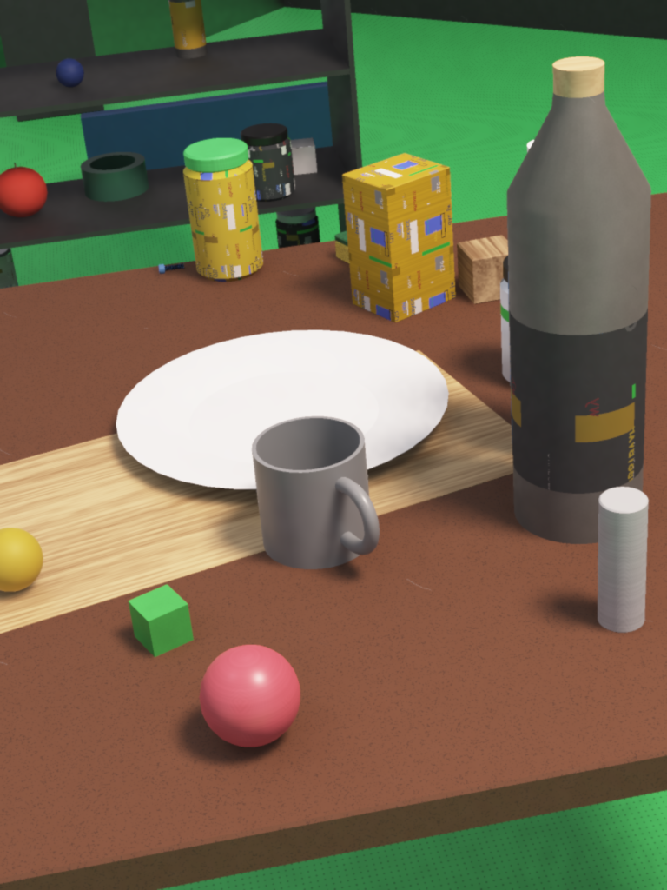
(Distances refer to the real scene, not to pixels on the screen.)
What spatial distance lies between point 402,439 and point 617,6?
381.6cm

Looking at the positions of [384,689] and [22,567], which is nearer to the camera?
[384,689]

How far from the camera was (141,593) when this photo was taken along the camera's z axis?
3.150 feet

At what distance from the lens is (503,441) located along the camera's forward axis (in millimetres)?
1094

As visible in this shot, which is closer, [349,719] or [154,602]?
[349,719]

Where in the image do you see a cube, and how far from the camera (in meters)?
[161,620], 0.890 meters

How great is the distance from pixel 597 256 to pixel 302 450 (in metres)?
0.256

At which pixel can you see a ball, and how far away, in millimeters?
(249, 695), 786 millimeters

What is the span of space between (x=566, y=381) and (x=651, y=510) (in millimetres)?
142

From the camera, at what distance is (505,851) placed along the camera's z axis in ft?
5.306

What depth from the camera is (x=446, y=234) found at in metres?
1.295

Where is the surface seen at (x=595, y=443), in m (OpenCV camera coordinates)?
(0.169, -0.001, 0.929)

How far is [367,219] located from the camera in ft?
4.166

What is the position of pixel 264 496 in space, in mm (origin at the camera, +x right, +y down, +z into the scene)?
(-46, 34, 957)

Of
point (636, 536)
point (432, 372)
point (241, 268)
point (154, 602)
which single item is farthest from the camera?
point (241, 268)

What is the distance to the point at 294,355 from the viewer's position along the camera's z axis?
123.0 cm

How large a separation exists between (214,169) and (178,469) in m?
0.393

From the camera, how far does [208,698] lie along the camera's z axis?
79.6 cm

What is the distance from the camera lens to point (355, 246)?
4.264ft
